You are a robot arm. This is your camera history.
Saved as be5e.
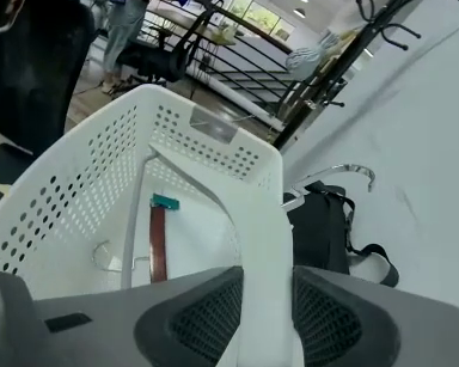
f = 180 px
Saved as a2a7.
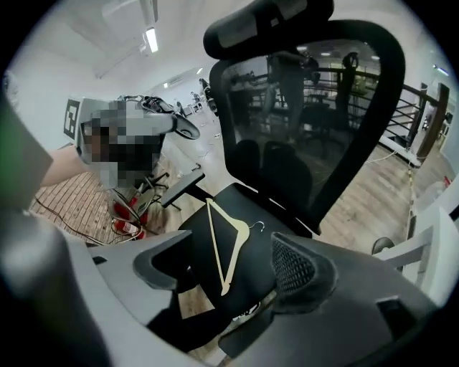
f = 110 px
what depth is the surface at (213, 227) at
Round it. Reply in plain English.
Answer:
47 centimeters or so.
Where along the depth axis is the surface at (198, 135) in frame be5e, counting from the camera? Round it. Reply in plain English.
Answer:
About 31 centimeters from the camera.
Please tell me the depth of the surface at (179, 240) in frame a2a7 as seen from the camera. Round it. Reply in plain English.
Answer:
It's roughly 7 centimeters from the lens.
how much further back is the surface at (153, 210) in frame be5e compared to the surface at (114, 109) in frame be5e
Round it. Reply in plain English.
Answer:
It's 15 centimeters deeper.
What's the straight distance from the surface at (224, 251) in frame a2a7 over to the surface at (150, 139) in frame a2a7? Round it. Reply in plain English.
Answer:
About 44 centimeters, straight-line.
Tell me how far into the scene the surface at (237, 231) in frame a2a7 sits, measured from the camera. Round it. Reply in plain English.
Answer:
43 centimeters from the camera.
